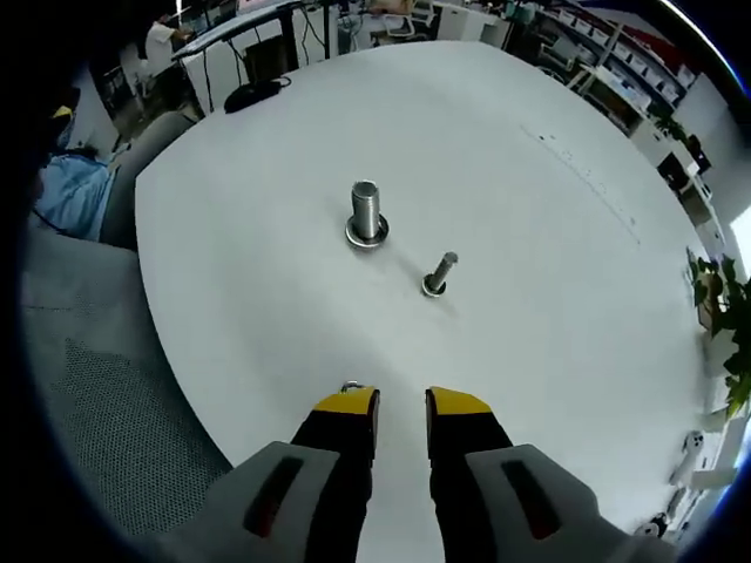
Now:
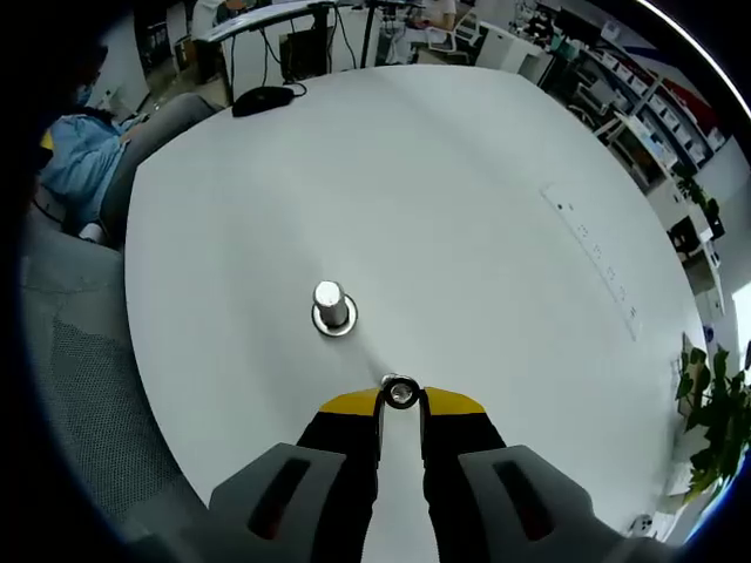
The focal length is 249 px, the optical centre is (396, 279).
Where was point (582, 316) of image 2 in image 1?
[586, 222]
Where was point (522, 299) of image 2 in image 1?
[529, 208]
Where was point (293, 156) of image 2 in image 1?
[296, 129]
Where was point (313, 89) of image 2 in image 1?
[297, 79]
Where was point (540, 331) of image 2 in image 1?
[552, 234]
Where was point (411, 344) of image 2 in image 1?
[442, 251]
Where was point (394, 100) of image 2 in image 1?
[373, 75]
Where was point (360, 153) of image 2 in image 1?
[356, 116]
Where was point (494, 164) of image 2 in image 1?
[475, 111]
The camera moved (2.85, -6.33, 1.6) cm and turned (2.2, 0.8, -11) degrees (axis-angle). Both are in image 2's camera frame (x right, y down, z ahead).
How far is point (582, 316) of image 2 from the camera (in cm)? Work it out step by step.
Same point in image 1: (586, 222)
Lens distortion: too large to triangulate
Depth: about 24.7 cm
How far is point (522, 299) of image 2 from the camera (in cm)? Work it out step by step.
Same point in image 1: (529, 208)
Lens distortion: too large to triangulate
Depth: about 23.9 cm
